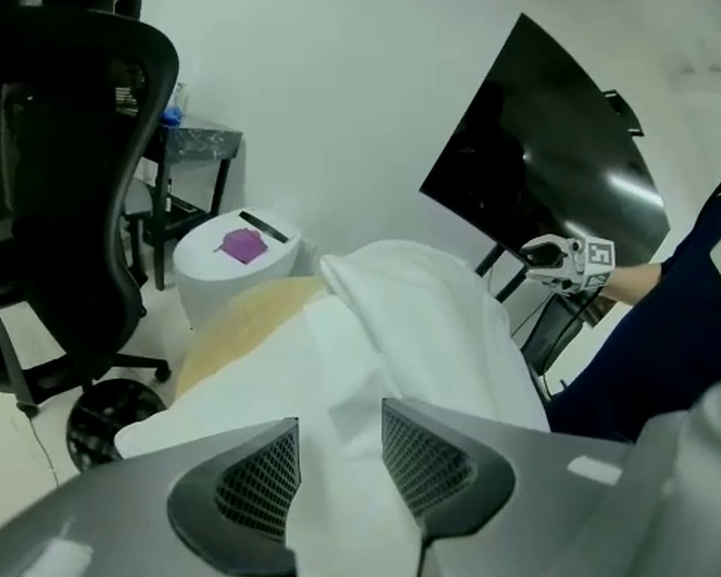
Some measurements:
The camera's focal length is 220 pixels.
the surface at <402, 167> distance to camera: 103.0 cm.
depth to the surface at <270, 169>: 108.2 cm.
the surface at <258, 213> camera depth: 106.6 cm.
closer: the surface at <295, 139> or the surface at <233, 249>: The surface at <233, 249>.
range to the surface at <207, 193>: 111.6 cm.
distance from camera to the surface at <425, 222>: 115.4 cm.
